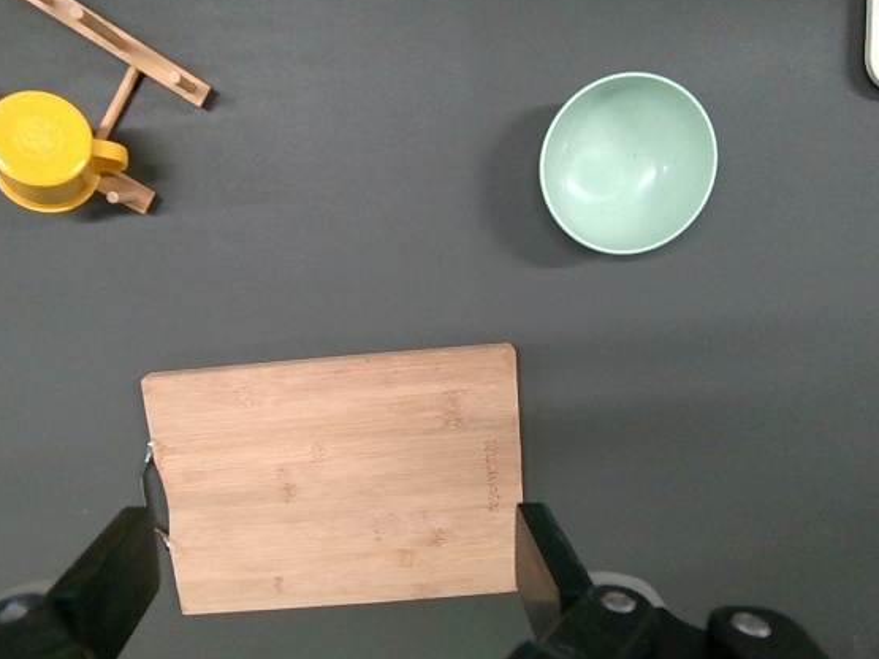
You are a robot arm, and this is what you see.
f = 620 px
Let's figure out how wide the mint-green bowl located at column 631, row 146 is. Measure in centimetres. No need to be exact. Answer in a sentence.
The estimated width of the mint-green bowl located at column 631, row 146 is 13 centimetres.
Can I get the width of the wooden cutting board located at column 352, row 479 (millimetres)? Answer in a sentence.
The wooden cutting board located at column 352, row 479 is approximately 323 millimetres in width.
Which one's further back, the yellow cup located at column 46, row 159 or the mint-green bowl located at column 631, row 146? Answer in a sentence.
Of the yellow cup located at column 46, row 159 and the mint-green bowl located at column 631, row 146, the one with the larger depth is the mint-green bowl.
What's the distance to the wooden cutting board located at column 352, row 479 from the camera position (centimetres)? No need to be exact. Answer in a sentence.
The wooden cutting board located at column 352, row 479 sits 56 centimetres from the camera.
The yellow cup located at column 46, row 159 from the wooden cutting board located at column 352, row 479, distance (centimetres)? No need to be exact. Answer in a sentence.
The distance of the yellow cup located at column 46, row 159 from the wooden cutting board located at column 352, row 479 is about 36 centimetres.
